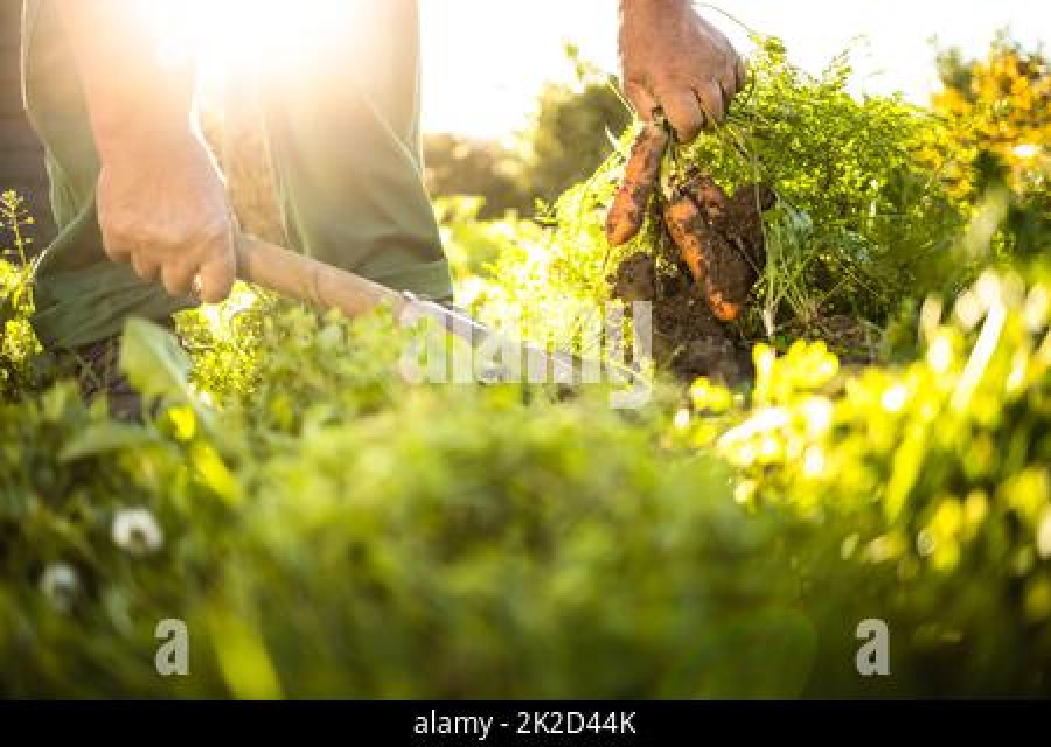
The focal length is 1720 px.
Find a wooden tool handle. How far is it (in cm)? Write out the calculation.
Pixel: (311, 278)
Endpoints: (239, 255), (400, 309)
Apparent span = sqrt((400 - 239)**2 + (309 - 255)**2) = 170 px
Physical span ~ 12.3 cm
Depth = focal length * physical span / apparent span = 1720 * 12.3 / 170 = 124.4 cm
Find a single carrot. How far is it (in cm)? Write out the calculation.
Pixel: (636, 185)
Endpoints: (615, 246), (659, 124)
Apparent span = sqrt((659 - 615)**2 + (246 - 124)**2) = 130 px
Physical span ~ 10.2 cm
Depth = focal length * physical span / apparent span = 1720 * 10.2 / 130 = 135.0 cm
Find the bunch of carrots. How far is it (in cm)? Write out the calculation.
Pixel: (694, 222)
Endpoints: (629, 157), (755, 281)
Apparent span = sqrt((755 - 629)**2 + (281 - 157)**2) = 177 px
Physical span ~ 13.8 cm
Depth = focal length * physical span / apparent span = 1720 * 13.8 / 177 = 134.1 cm
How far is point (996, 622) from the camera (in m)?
0.835
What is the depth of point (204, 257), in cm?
122.4
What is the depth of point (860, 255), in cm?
134.8
